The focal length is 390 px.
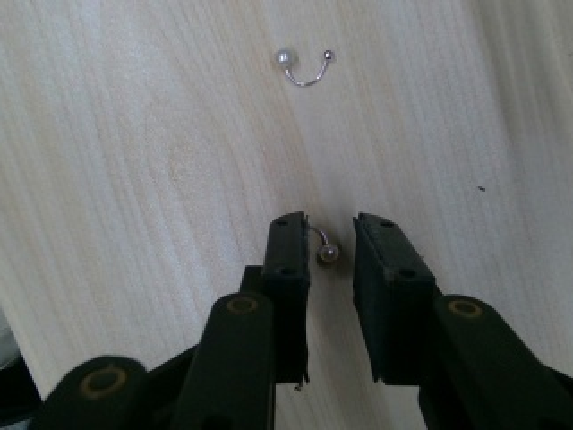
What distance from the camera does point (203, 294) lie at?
120mm

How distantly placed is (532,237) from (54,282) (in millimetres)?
146

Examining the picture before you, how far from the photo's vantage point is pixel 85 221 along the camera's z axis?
118mm

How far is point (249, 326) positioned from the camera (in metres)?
0.064

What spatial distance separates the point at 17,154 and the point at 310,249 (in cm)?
9.2

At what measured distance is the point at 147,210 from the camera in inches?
4.60

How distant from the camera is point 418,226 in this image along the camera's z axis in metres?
0.114

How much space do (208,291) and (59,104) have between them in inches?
2.75

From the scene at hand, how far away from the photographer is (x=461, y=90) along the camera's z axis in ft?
0.353

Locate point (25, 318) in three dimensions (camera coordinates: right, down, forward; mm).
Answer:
(-83, 33, 124)

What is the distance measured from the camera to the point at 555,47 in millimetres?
105

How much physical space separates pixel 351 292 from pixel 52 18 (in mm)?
117

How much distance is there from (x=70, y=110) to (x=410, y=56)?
98 millimetres

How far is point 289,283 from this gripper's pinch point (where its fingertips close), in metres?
0.043

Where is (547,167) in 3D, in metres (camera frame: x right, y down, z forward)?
(0.075, -0.014, 0.110)

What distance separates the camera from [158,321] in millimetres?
123

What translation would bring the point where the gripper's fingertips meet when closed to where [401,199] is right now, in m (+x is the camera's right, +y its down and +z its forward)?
(0.023, -0.011, 0.001)

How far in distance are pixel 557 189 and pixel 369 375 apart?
79 millimetres

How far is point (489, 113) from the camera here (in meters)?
0.108

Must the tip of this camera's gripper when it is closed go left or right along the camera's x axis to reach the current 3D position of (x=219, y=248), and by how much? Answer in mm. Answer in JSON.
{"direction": "left", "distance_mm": 30}

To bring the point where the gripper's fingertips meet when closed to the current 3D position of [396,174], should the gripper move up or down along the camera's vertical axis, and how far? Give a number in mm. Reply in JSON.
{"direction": "up", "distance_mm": 18}

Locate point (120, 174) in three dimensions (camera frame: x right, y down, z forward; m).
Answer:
(-0.049, -0.012, 0.116)
